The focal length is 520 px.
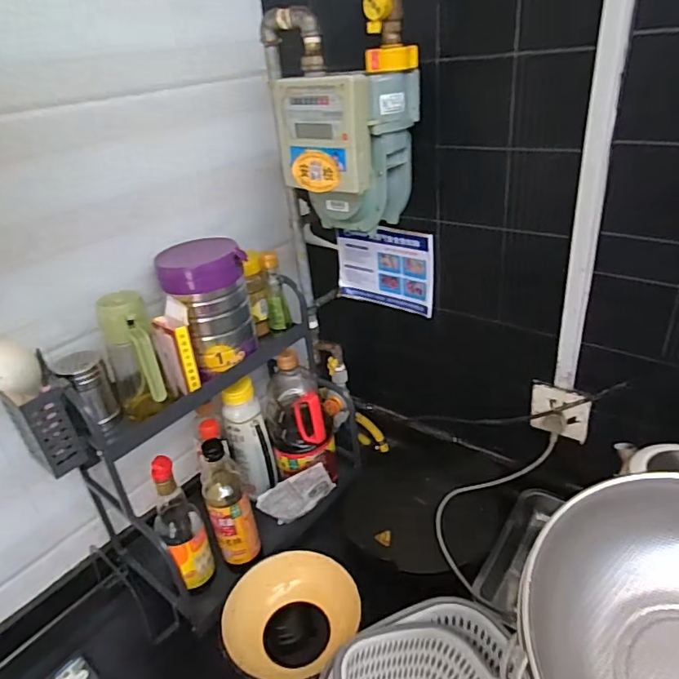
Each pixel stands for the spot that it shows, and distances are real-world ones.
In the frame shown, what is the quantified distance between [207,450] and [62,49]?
1.828ft

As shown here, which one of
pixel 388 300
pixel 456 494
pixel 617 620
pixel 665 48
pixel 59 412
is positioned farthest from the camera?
pixel 388 300

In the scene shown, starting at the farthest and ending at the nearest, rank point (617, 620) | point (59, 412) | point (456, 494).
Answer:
point (456, 494)
point (59, 412)
point (617, 620)

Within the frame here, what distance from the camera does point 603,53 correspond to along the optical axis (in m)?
0.578

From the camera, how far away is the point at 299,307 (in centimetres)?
90.0

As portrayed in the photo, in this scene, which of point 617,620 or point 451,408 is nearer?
point 617,620

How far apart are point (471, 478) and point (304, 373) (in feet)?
1.110

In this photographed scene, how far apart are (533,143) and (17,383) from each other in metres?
0.690

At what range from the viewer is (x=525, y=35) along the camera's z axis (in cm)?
63.4

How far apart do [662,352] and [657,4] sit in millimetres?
415

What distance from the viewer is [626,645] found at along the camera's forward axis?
18.03 inches

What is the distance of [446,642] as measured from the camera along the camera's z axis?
2.178 feet

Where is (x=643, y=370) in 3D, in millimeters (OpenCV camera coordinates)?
(434, 44, 740)

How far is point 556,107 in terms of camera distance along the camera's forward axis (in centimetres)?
63.9

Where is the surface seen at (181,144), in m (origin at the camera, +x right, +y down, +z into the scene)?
(-0.241, -0.299, 0.792)

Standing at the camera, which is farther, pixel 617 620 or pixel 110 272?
pixel 110 272

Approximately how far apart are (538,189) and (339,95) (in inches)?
11.52

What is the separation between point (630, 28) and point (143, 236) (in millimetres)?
678

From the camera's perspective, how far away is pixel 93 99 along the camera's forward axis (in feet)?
2.276

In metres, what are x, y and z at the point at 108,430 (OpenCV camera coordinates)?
(-0.325, 0.128, 0.731)

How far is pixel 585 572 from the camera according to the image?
0.475 meters

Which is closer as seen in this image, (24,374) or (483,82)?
(24,374)

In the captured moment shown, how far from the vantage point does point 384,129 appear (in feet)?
2.222
